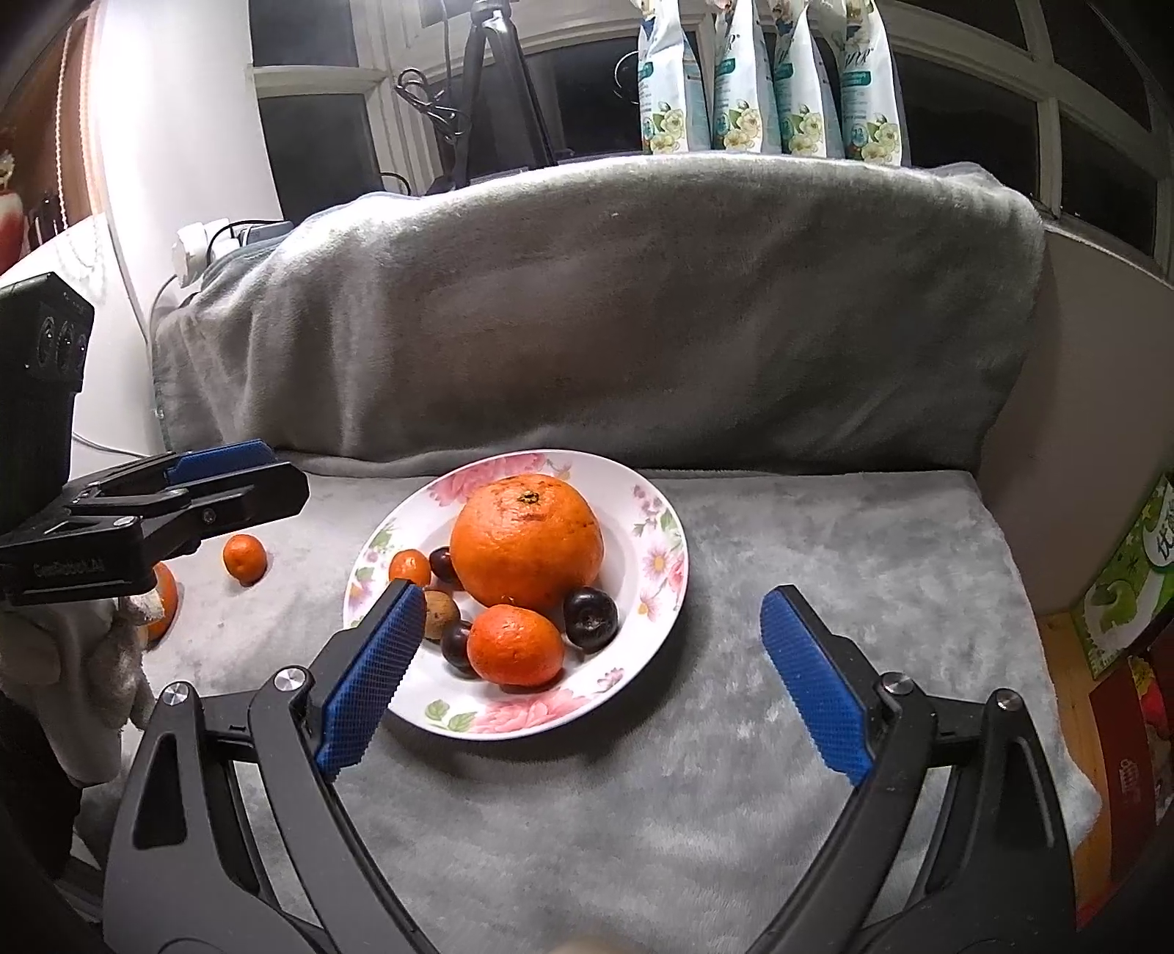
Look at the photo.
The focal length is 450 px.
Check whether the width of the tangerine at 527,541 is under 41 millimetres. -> no
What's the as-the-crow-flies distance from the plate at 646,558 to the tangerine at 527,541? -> 62 millimetres
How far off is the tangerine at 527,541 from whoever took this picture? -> 190 millimetres
